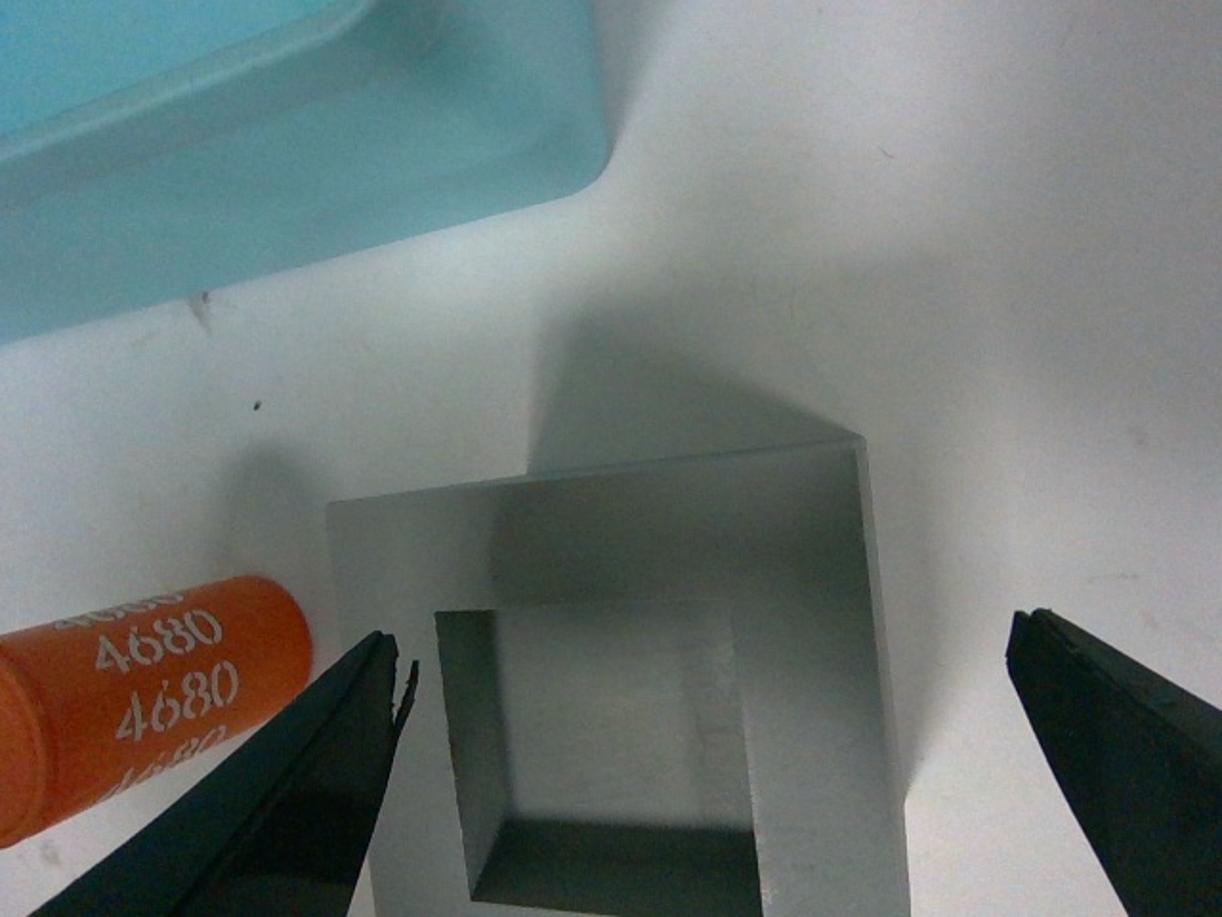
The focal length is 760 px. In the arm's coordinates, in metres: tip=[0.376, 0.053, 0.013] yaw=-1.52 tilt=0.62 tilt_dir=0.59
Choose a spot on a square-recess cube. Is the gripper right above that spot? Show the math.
Square-recess cube: pixel (783, 572)
Where the gripper would land: (697, 619)
Error right in the picture ≈ 0.013 m
Error up in the picture ≈ 0.007 m
Picture right, in the arm's axes = (cos(yaw), sin(yaw)) = (cos(-1.52), sin(-1.52)) = (0.051, -0.999)
Picture up, in the arm's axes = (-sin(yaw), cos(yaw)) = (0.999, 0.051)
Move = error right × picture right + error up × picture up = 0.013 × (0.051, -0.999) + 0.007 × (0.999, 0.051) = (0.008, -0.013) m
New position = tip + move = (0.376, 0.053) + (0.008, -0.013) = (0.384, 0.040) m
Distance to move = √(0.008² + (-0.013)²) = 0.015 m
Lined up (within 0.02 m)? 0.015 < 0.02, so yes
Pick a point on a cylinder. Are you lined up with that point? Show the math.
Cylinder: pixel (144, 698)
Where the gripper would land: (697, 619)
Error right in the picture ≈ -0.140 m
Error up in the picture ≈ -0.035 m
Picture right, in the arm's axes = (cos(yaw), sin(yaw)) = (cos(-1.52), sin(-1.52)) = (0.051, -0.999)
Picture up, in the arm's axes = (-sin(yaw), cos(yaw)) = (0.999, 0.051)
Move = error right × picture right + error up × picture up = -0.140 × (0.051, -0.999) + (-0.035) × (0.999, 0.051) = (-0.042, 0.138) m
New position = tip + move = (0.376, 0.053) + (-0.042, 0.138) = (0.334, 0.191) m
Distance to move = √((-0.042)² + 0.138²) = 0.144 m
Lined up (within 0.02 m)? 0.144 ≥ 0.02, so no
